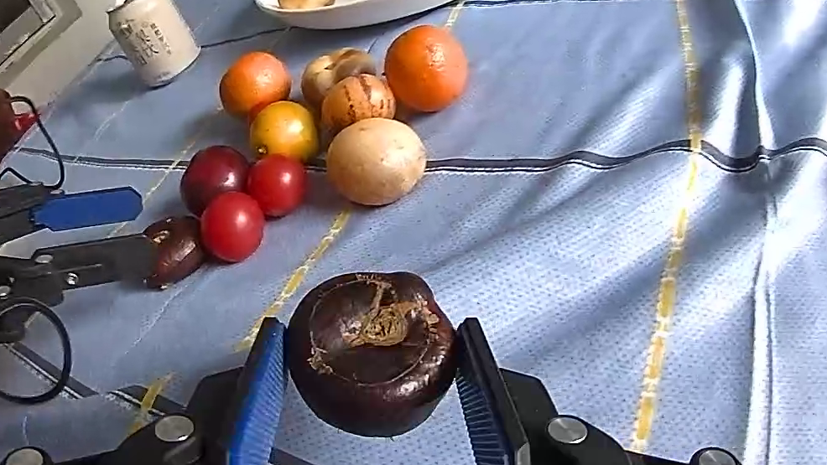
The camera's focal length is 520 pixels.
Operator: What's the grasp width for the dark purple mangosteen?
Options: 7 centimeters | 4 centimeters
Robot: 4 centimeters
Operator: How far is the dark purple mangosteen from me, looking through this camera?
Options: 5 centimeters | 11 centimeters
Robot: 11 centimeters
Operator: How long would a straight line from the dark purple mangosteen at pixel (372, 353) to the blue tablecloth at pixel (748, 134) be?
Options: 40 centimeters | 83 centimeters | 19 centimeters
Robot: 19 centimeters
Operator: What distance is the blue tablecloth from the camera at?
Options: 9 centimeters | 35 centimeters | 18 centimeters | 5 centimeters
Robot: 18 centimeters
